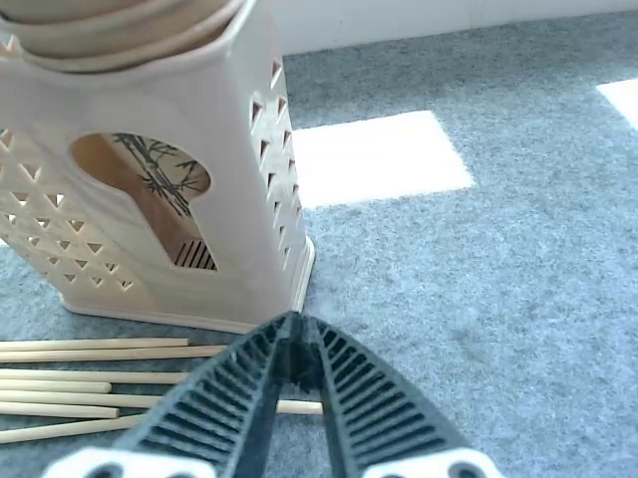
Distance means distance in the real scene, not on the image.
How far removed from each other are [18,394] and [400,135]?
28.6 centimetres

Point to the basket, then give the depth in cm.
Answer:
[151, 199], 17.4 cm

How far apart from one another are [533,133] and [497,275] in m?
0.136

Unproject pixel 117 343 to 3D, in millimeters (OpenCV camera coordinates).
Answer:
(-113, 55, 238)

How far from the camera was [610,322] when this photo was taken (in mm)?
236

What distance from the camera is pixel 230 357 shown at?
3.80 inches

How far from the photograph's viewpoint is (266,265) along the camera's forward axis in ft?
0.654

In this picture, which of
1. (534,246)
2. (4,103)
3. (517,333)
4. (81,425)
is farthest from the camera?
(534,246)

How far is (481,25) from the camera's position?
17.17 inches

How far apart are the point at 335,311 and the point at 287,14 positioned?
0.940ft

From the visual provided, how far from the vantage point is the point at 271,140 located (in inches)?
6.82

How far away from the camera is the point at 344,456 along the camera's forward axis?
2.90 inches

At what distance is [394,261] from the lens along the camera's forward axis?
10.55 inches

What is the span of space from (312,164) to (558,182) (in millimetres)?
168

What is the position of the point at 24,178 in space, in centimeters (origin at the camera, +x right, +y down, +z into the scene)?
(-11.4, -2.3, 16.8)

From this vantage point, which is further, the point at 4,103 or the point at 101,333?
the point at 101,333

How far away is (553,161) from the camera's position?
314 mm

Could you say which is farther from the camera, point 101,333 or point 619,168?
point 619,168
